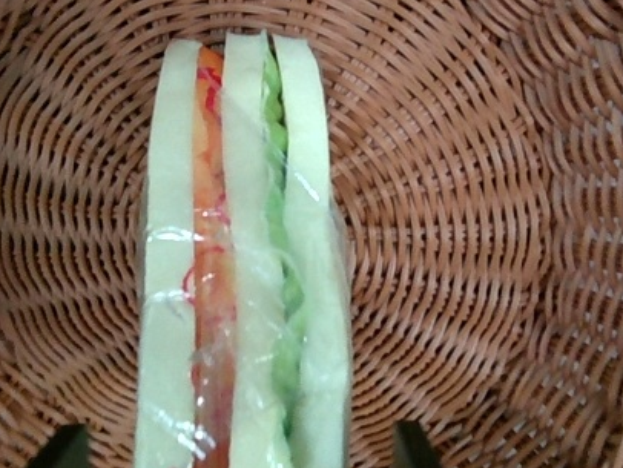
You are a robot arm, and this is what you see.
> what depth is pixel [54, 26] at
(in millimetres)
Around 205 millimetres.
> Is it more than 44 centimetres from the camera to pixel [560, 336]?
no
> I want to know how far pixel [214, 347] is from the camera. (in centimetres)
Somewhere near 13.9 centimetres.
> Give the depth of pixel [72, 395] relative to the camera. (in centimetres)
The depth is 24.5 centimetres.
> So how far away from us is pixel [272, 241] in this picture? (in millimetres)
It's 152 millimetres away.
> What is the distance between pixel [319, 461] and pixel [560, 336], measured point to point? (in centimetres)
I get 12.1 centimetres.
